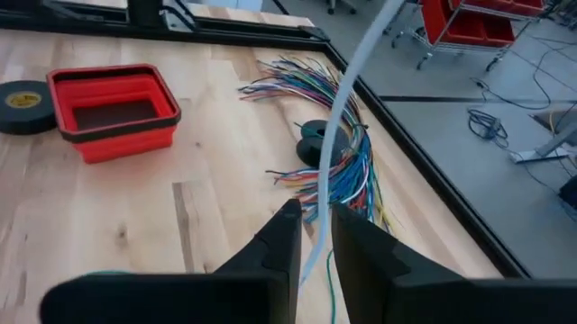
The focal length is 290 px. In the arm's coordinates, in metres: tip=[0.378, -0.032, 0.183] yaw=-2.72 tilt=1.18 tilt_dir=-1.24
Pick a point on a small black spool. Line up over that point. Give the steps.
Small black spool: at (309, 144)
Spot straight below the gripper: below the image
Offset right in the image ≈ 0.049 m
Offset up in the image ≈ 0.233 m
Image right, in the arm's axes = (cos(yaw), sin(yaw)) = (cos(-2.72), sin(-2.72)) = (-0.912, -0.409)
Image up, in the arm's axes = (-sin(yaw), cos(yaw)) = (0.409, -0.912)
Move = offset right * image right + offset up * image up = 0.049 * (-0.912, -0.409) + 0.233 * (0.409, -0.912) = (0.051, -0.233) m
New position = tip + move = (0.378, -0.032) + (0.051, -0.233) = (0.429, -0.265) m
Length of the move = sqrt(0.051^2 + (-0.233)^2) = 0.239 m
Already lined up (within 0.02 m)? 0.239 >= 0.02, so no
